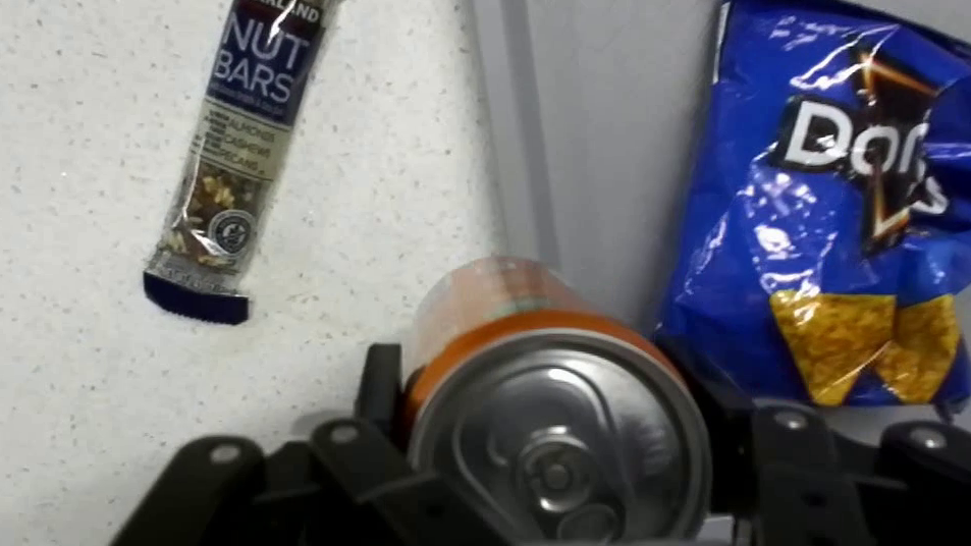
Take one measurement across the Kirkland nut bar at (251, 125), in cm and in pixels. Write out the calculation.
Actual size ≈ 3.6 cm
Edge pixels: (200, 110), (292, 138)
Size in pixels = √((292 - 200)² + (138 - 110)²) = 96 px
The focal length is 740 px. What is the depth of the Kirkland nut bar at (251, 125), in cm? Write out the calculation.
Depth = focal length · actual size / size in pixels = 740 · 3.6 / 96 = 27.8 cm
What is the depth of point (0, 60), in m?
0.303
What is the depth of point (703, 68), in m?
0.277
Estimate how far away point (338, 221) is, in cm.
30.3
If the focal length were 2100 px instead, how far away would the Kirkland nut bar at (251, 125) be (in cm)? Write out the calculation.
Depth = focal length · actual size / size in pixels = 2100 · 3.6 / 96 = 78.8 cm
